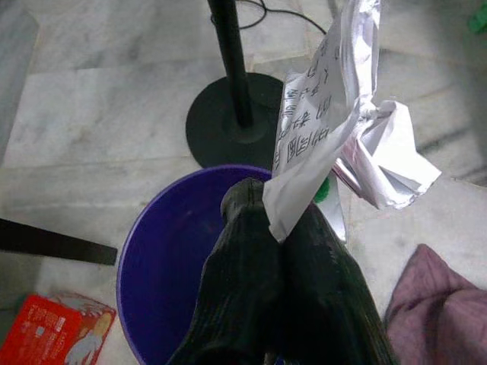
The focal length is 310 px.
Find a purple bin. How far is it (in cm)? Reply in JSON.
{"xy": [163, 250], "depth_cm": 43.7}
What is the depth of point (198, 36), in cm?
83.5
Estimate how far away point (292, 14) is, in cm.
82.0
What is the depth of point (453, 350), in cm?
47.5
